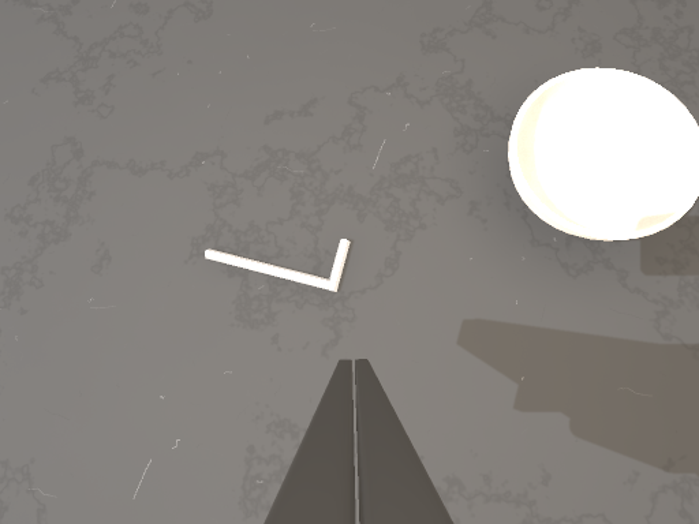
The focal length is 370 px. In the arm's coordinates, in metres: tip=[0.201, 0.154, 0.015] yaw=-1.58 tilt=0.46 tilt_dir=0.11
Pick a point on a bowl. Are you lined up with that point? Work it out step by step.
Bowl: at (605, 154)
Going straight down, the gripper lands at: (361, 361)
Gap right in the picture: about 0.132 m
Gap up in the picture: about 0.104 m
Picture right, in the arm's axes = (cos(yaw), sin(yaw)) = (cos(-1.58), sin(-1.58)) = (-0.009, -1.000)
Picture up, in the arm's axes = (-sin(yaw), cos(yaw)) = (1.000, -0.009)
Move = gap right * picture right + gap up * picture up = 0.132 * (-0.009, -1.000) + 0.104 * (1.000, -0.009) = (0.103, -0.133) m
Target = tip + move = (0.201, 0.154) + (0.103, -0.133) = (0.304, 0.021) m
Distance to move = sqrt(0.103^2 + (-0.133)^2) = 0.168 m
Lined up (within 0.02 m)? 0.168 >= 0.02, so no
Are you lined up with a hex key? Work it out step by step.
Hex key: at (287, 272)
Going straight down, the gripper lands at: (361, 361)
Gap right in the picture: about -0.037 m
Gap up in the picture: about 0.047 m
Picture right, in the arm's axes = (cos(yaw), sin(yaw)) = (cos(-1.58), sin(-1.58)) = (-0.009, -1.000)
Picture up, in the arm's axes = (-sin(yaw), cos(yaw)) = (1.000, -0.009)
Move = gap right * picture right + gap up * picture up = -0.037 * (-0.009, -1.000) + 0.047 * (1.000, -0.009) = (0.047, 0.037) m
Target = tip + move = (0.201, 0.154) + (0.047, 0.037) = (0.248, 0.191) m
Distance to move = sqrt(0.047^2 + 0.037^2) = 0.060 m
Lined up (within 0.02 m)? 0.060 >= 0.02, so no
